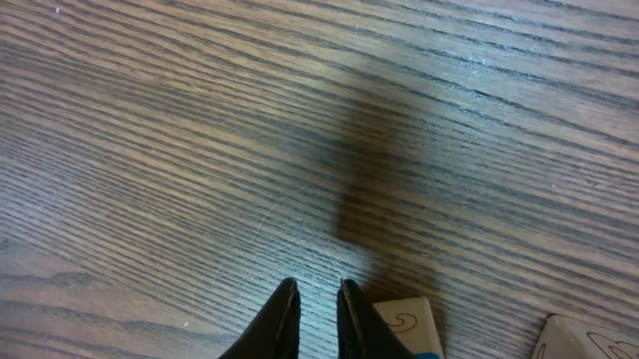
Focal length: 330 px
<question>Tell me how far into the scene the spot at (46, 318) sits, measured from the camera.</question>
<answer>0.158 metres.</answer>
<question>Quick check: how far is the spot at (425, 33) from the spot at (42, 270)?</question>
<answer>0.196 metres.</answer>
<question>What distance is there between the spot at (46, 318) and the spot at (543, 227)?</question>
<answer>0.220 metres.</answer>
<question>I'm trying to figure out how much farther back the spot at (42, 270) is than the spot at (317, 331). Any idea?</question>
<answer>0.027 metres.</answer>
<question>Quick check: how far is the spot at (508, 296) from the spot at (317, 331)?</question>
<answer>0.070 metres.</answer>
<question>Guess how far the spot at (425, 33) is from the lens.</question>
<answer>0.103 metres.</answer>
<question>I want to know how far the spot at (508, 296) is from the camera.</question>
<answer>0.109 metres.</answer>
